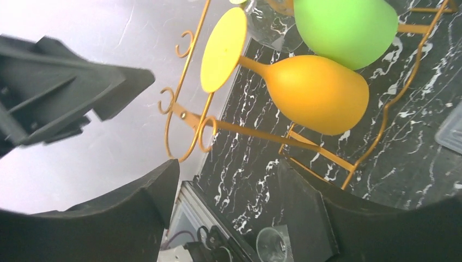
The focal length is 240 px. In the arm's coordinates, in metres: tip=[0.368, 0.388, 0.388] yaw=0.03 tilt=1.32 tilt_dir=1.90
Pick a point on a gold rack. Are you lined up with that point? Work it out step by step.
Gold rack: at (196, 120)
Where the gripper would land, going straight down: (396, 188)
Gap right in the image ≈ -0.076 m
Gap up in the image ≈ 0.057 m
Image right, in the arm's axes = (cos(yaw), sin(yaw)) = (cos(0.03), sin(0.03)) = (1.000, 0.030)
Image up, in the arm's axes = (-sin(yaw), cos(yaw)) = (-0.030, 1.000)
Move = gap right · image right + gap up · image up = -0.076 · (1.000, 0.030) + 0.057 · (-0.030, 1.000) = (-0.078, 0.055) m
Target = tip + move = (0.368, 0.388) + (-0.078, 0.055) = (0.290, 0.443) m
Length of the move = √((-0.078)² + 0.055²) = 0.095 m
Lined up (within 0.02 m)? 0.095 ≥ 0.02, so no
